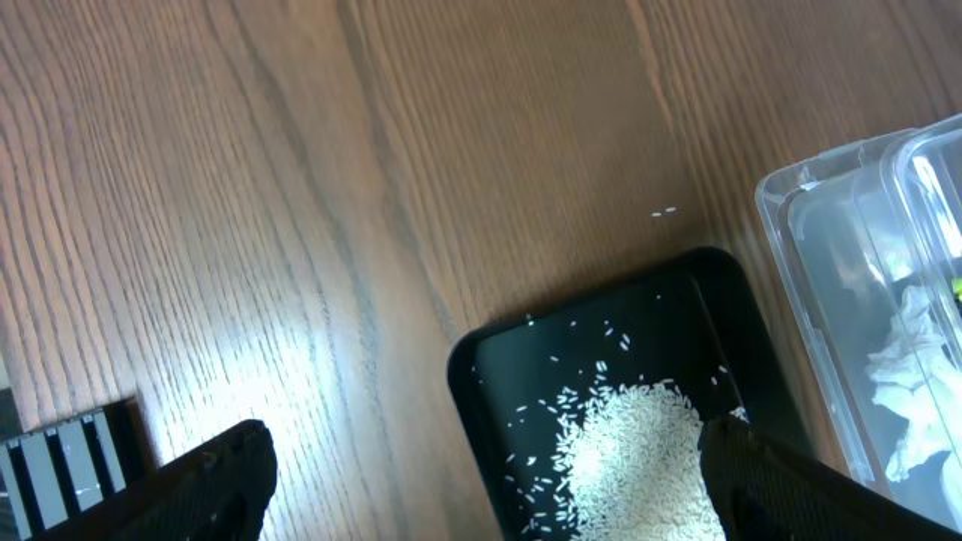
Question: Please estimate how far the black tray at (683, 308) lies ahead of the gripper tips along its pointing axis.
Answer: 20.7 cm

Question: How far laterally do the gripper fingers have to travel to be aligned with the black tray?
Answer: Right 13.1 cm

